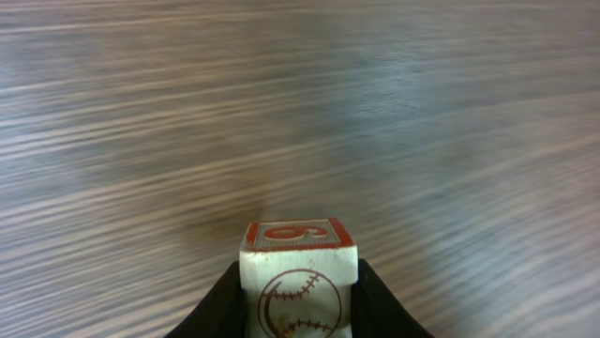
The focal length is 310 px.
camera range to pixel 304,148: 0.12 m
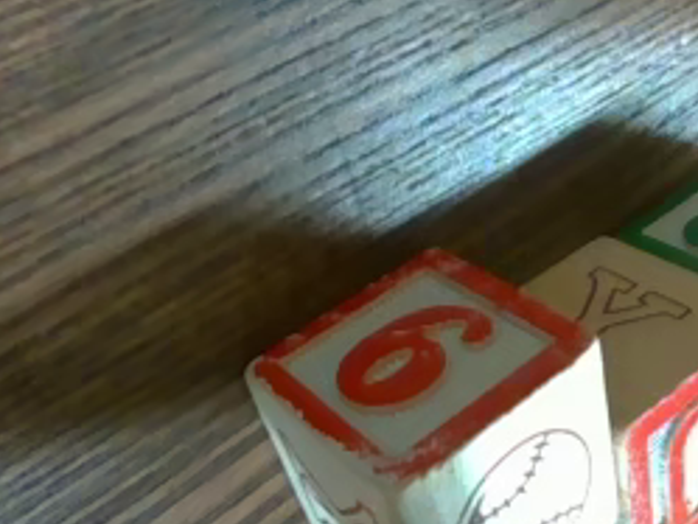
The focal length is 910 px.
camera range to pixel 528,200: 0.12 m
